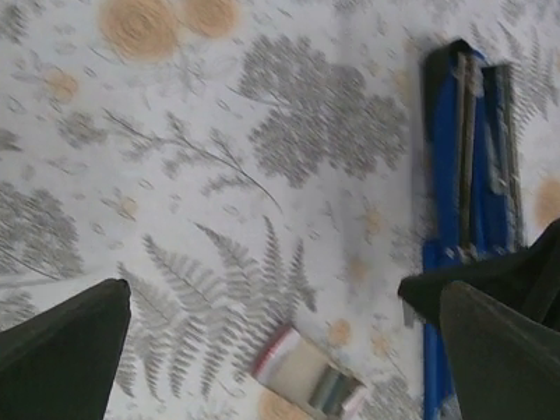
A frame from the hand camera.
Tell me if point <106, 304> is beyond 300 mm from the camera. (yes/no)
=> No.
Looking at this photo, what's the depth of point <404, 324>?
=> It's about 38.3 cm away.
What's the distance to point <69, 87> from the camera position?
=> Roughly 26.6 cm from the viewpoint.
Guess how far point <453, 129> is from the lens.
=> Around 36.2 cm.
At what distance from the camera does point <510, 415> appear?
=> Roughly 9.9 cm from the viewpoint.
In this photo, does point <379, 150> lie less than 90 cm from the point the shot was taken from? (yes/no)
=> Yes.
